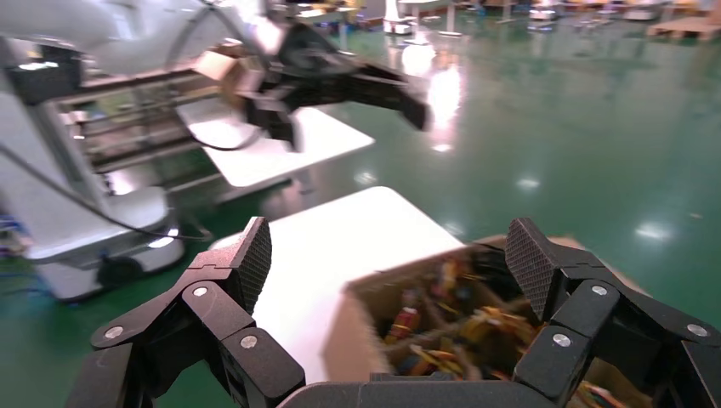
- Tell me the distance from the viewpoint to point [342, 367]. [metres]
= 0.463
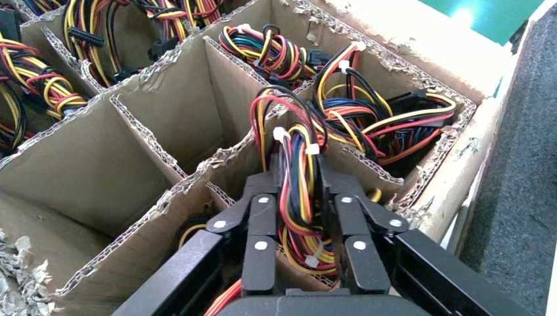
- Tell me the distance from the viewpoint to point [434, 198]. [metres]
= 0.143
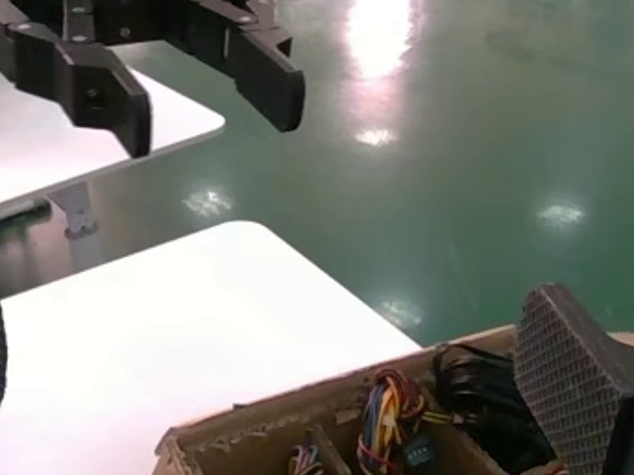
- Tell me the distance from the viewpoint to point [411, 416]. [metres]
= 0.503
